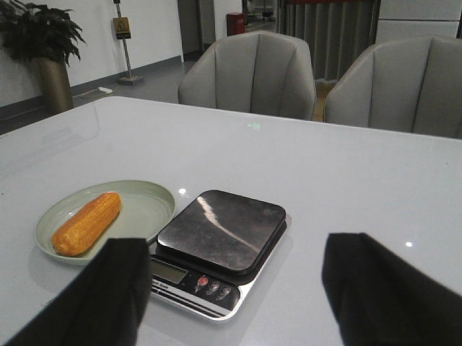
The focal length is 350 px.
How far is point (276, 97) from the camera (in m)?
1.215
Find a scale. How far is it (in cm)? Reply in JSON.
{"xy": [211, 254], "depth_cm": 41.8}
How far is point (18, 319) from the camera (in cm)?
39.4
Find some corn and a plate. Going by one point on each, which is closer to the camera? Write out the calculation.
Corn: at (81, 231), depth ≈ 46.9 cm
Plate: at (148, 203), depth ≈ 57.6 cm
Comparison: 46.9 < 57.6
Closer to the camera: corn
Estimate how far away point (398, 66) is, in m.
1.056
